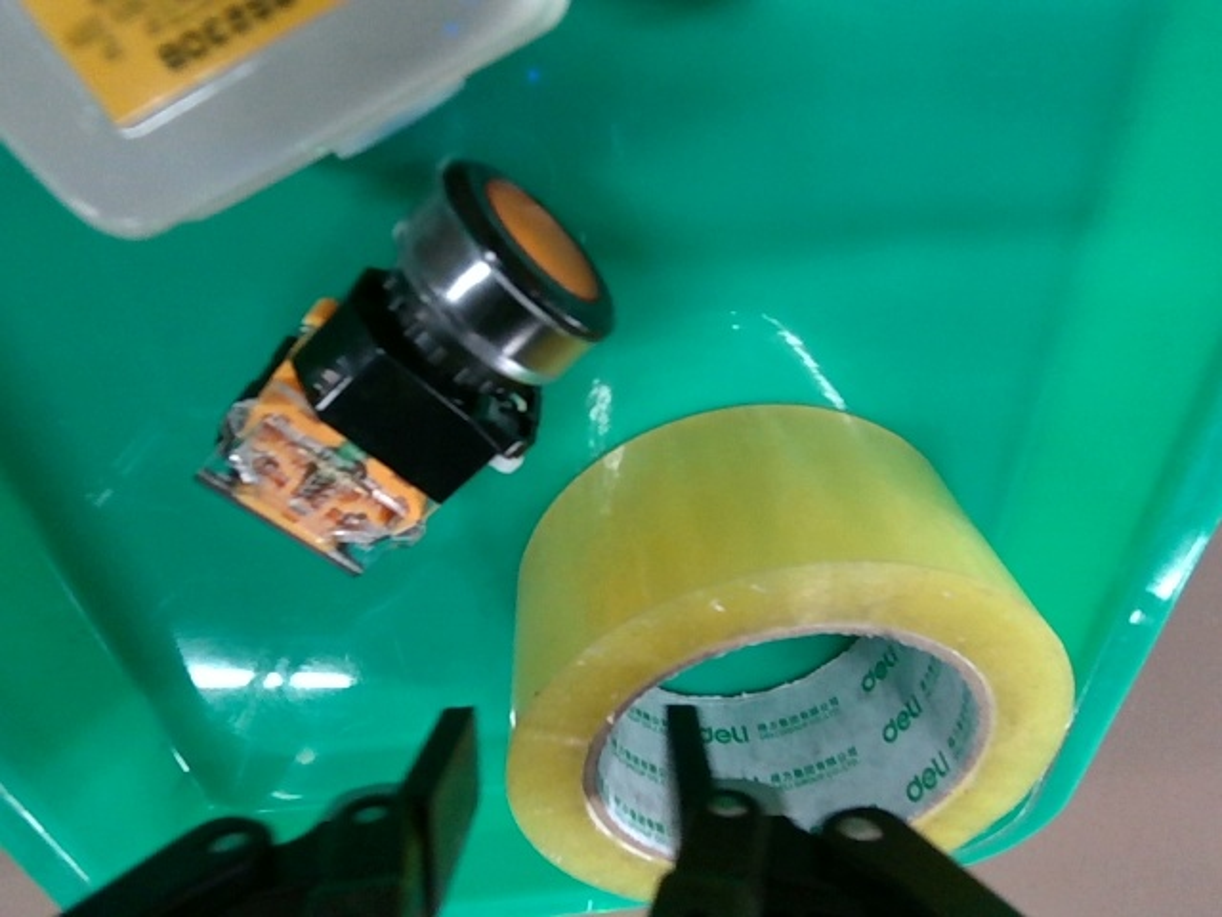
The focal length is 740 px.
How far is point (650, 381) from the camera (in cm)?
14.4
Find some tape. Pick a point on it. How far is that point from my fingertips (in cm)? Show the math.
Where the fingertips would meet: at (570, 746), depth ≈ 16.4 cm
Tape: at (762, 516), depth ≈ 12.5 cm
Forward = object depth - fingertip depth = 12.5 - 16.4 = -3.9 cm
Right of the fingertips ≈ 3.5 cm
Down from the fingertips ≈ -5.4 cm
Straight-line distance = √(forward² + right² + down²) = √((-3.9)² + 3.5² + (-5.4)²) = 7.5 cm
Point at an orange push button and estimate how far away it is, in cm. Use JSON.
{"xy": [505, 266], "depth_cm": 9.9}
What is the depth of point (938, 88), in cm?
11.6
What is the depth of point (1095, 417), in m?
0.15
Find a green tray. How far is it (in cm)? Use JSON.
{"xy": [860, 193], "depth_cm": 12.5}
